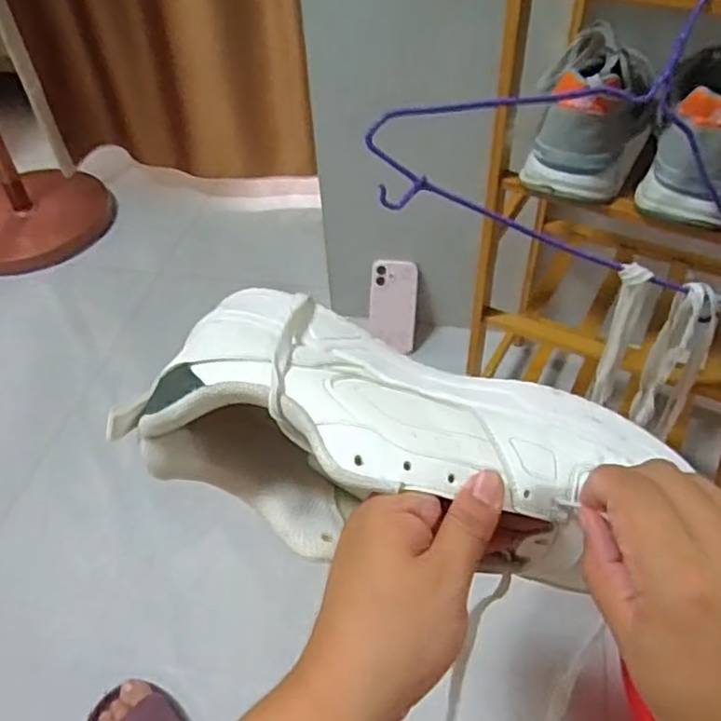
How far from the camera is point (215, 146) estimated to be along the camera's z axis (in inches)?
56.44

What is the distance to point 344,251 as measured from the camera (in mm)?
1087

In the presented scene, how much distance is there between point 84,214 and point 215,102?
39.0 centimetres

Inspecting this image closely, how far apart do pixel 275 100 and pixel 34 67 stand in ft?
1.641

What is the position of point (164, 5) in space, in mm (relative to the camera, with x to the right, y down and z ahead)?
(-369, -668, 1247)

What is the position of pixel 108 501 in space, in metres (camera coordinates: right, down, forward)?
(-0.351, 0.196, 0.923)

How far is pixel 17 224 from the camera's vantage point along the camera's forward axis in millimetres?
1413

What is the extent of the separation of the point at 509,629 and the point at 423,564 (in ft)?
1.819

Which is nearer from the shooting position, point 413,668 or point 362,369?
point 413,668

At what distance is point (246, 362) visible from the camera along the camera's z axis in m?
0.313

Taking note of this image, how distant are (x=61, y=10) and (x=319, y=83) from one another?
679mm

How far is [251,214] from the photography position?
60.33 inches

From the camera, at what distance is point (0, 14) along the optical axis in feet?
4.087

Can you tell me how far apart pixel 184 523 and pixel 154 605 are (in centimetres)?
11.0

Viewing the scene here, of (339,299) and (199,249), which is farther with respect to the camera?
(199,249)

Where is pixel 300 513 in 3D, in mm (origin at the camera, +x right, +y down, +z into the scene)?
(-30, 78, 336)

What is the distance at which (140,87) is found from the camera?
1.380 meters

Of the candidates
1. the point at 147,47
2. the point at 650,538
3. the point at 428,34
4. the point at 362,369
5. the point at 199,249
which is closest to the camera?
the point at 650,538

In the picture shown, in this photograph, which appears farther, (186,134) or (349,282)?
(186,134)

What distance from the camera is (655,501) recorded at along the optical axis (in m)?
0.248

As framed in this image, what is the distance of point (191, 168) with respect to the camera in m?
1.480

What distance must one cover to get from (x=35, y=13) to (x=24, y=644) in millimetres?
1143

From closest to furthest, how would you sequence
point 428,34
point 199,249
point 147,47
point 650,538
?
point 650,538
point 428,34
point 147,47
point 199,249
